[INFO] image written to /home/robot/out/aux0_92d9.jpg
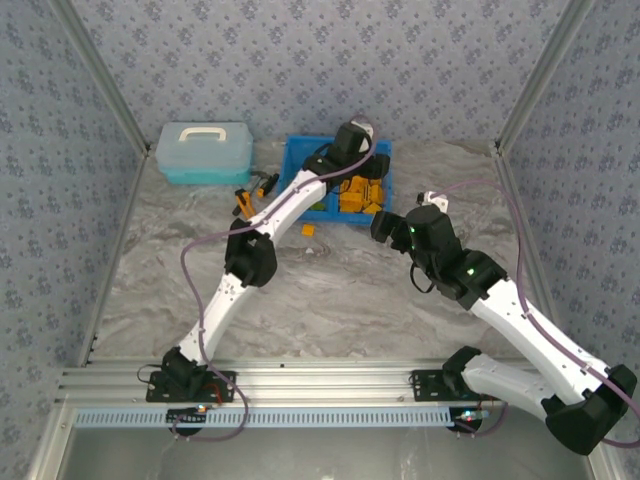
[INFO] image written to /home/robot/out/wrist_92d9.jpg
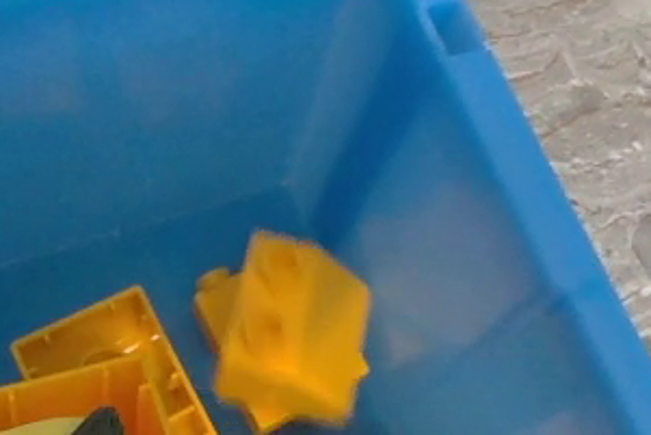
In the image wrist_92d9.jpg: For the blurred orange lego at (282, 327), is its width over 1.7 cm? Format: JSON {"value": true}
